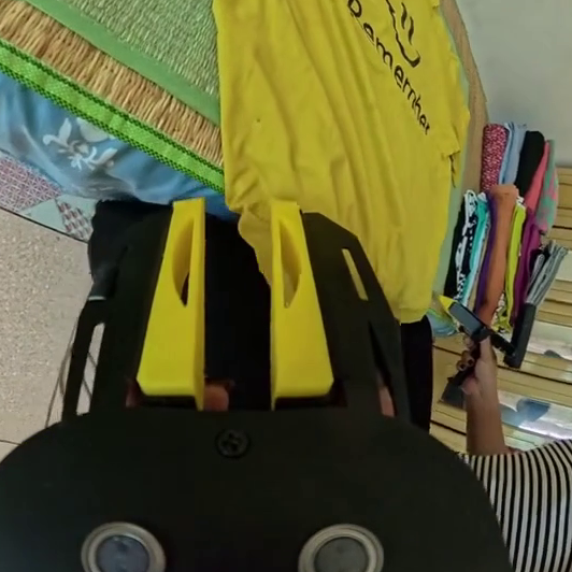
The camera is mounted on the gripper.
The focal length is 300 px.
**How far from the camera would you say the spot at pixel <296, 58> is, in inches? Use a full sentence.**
The camera is separated from the spot at pixel <296, 58> by 9.4 in.

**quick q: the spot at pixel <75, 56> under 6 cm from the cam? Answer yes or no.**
no

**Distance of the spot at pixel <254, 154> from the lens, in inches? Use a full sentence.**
The spot at pixel <254, 154> appears at a camera distance of 9.1 in.

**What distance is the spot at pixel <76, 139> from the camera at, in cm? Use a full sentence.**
From where the picture was taken, the spot at pixel <76, 139> is about 16.8 cm away.

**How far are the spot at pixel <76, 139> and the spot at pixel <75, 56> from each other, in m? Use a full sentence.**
The spot at pixel <75, 56> lies at a distance from the spot at pixel <76, 139> of about 0.065 m.

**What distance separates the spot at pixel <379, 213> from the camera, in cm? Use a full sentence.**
Seen from the camera, the spot at pixel <379, 213> lies at a depth of 41.5 cm.

